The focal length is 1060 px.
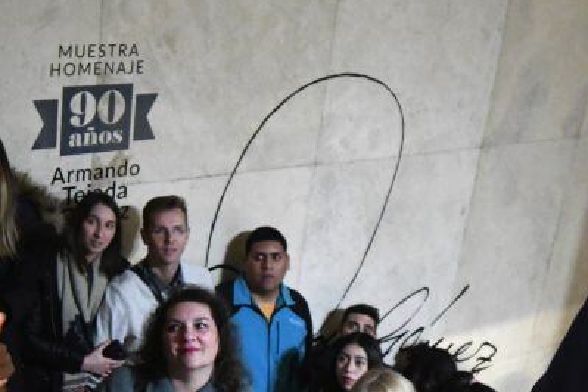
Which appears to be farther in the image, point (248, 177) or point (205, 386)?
point (248, 177)

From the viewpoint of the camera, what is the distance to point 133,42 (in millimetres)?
4401

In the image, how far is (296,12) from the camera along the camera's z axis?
4926 mm

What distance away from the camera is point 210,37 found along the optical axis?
468 centimetres

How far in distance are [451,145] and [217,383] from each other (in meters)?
3.14

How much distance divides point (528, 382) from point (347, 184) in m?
2.45

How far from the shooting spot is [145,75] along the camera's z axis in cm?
449

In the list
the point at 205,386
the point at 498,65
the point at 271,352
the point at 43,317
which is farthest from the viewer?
the point at 498,65

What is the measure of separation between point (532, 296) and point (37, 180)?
3.69 m

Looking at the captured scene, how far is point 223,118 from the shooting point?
4.83m

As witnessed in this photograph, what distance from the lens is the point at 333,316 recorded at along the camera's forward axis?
5.64m

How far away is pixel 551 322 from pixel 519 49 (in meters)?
2.07

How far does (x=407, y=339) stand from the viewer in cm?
613

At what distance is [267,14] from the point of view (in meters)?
4.82

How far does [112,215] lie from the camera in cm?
413

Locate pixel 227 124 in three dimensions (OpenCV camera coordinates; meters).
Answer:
(-0.29, -0.32, 4.86)

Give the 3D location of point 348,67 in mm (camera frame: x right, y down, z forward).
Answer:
(269, -627, 5235)

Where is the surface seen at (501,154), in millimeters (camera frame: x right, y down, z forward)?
(1215, -248, 6169)

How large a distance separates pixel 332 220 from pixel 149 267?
4.63 feet

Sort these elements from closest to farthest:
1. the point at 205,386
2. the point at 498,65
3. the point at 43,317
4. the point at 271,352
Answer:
the point at 205,386 → the point at 43,317 → the point at 271,352 → the point at 498,65

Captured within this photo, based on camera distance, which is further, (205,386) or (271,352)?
(271,352)

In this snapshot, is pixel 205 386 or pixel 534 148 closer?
pixel 205 386

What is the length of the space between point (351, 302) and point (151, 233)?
1.71 metres
